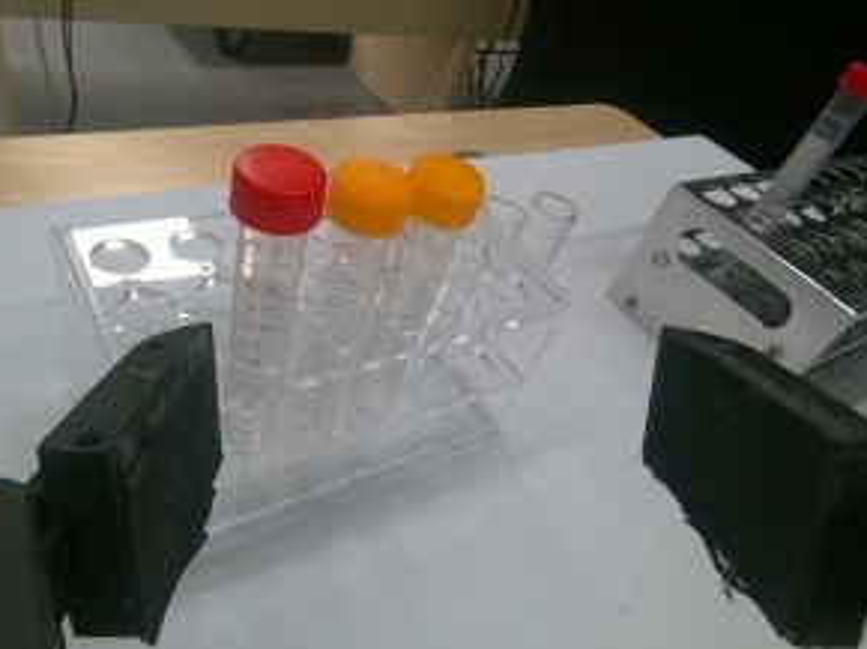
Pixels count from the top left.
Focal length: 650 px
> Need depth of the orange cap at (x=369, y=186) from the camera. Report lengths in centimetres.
15.5 cm
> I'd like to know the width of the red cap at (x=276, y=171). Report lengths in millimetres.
20 mm
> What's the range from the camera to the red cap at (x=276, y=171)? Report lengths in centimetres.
14.1 cm
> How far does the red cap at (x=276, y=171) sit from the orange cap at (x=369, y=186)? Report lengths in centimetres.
2.5 cm
